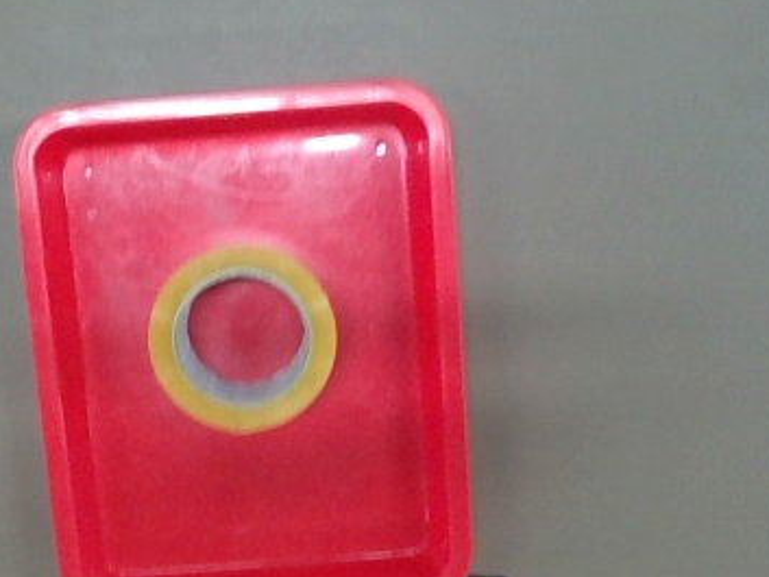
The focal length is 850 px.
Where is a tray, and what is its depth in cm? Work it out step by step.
Location: (105, 506)
Endpoints: (35, 372), (463, 339)
Size in pixels = sqrt((463 - 35)^2 + (372 - 339)^2) = 429 px
True size: about 26.5 cm
Depth = focal length * true size / size in pixels = 850 * 26.5 / 429 = 52.5 cm
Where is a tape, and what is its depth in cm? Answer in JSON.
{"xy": [173, 334], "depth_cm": 50.1}
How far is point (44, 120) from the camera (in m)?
0.51
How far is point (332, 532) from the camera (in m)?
0.56
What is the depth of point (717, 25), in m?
0.53
